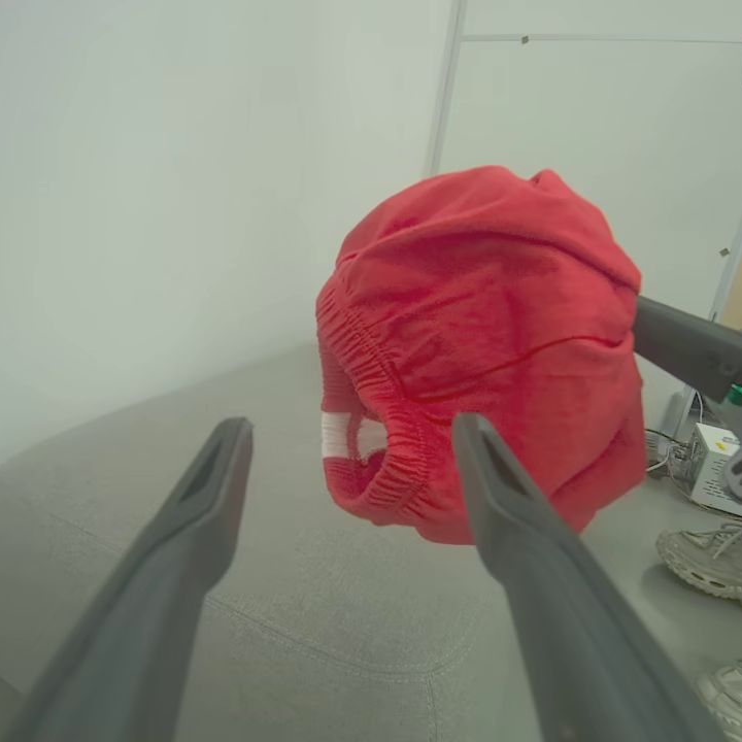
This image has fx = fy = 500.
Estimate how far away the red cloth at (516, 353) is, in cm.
17.7
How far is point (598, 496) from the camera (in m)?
0.186
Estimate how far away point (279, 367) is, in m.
0.841
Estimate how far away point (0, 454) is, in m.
0.653
